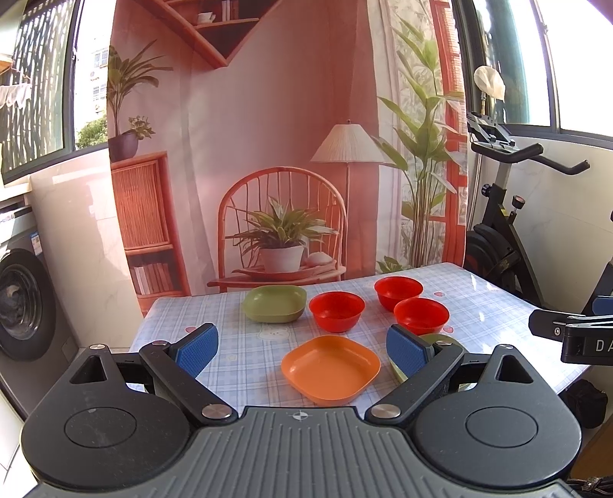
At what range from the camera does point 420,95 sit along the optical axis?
79.2 centimetres

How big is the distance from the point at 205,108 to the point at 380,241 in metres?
0.70

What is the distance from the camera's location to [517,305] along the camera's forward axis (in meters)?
0.57

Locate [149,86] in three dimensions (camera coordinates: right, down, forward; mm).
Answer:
(-439, -497, 638)

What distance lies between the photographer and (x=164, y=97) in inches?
26.01

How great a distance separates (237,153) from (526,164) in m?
1.22

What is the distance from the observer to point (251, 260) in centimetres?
89.2

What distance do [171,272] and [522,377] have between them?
0.92 metres

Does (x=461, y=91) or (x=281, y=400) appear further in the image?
(x=461, y=91)

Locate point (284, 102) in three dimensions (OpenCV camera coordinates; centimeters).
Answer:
(-4.8, -44.4, 73.3)

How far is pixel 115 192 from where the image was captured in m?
0.73

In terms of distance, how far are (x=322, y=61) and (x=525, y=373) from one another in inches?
34.90

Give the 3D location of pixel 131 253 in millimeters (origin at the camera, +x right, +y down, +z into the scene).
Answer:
(-538, -13, 802)

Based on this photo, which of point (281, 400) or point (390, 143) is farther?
point (390, 143)

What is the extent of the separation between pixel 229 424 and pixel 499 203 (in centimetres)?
117.6

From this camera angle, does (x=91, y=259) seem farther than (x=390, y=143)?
Yes

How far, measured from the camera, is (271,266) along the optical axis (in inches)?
35.74

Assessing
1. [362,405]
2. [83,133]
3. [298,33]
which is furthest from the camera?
[83,133]

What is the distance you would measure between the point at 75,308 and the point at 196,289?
85.4cm

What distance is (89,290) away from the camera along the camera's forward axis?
1097 millimetres

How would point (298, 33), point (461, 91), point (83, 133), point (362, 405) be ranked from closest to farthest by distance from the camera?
point (362, 405), point (298, 33), point (461, 91), point (83, 133)

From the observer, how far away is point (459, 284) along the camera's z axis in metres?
0.71

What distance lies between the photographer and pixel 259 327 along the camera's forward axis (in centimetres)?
59.5
